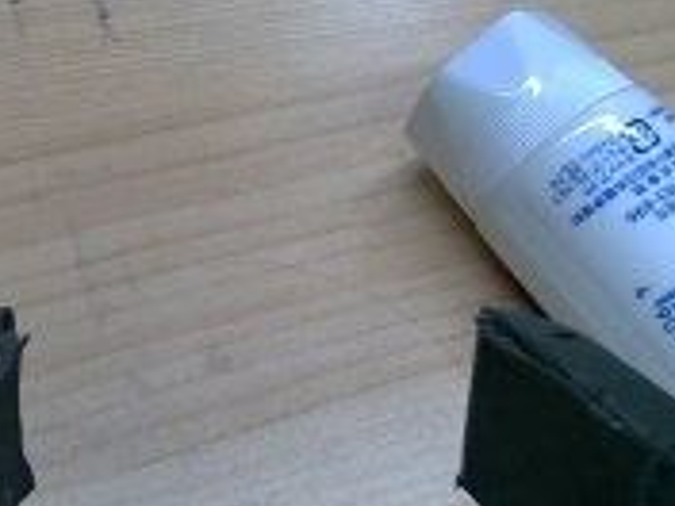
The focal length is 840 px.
Q1. In this picture, how far from the camera is pixel [13, 189] (inches)?
A1. Looks like 6.9 inches.

Q2. What depth would a depth sensor at the camera report for pixel [442, 488] (inches)?
A2. Roughly 6.2 inches.

Q3. how far away is pixel [63, 178] from the camera in this shot
Answer in inches.
A3. About 7.1 inches from the camera.

Q4. Between pixel [385, 461] and pixel [281, 36], which is at greater depth?
A4. Pixel [281, 36] is farther.

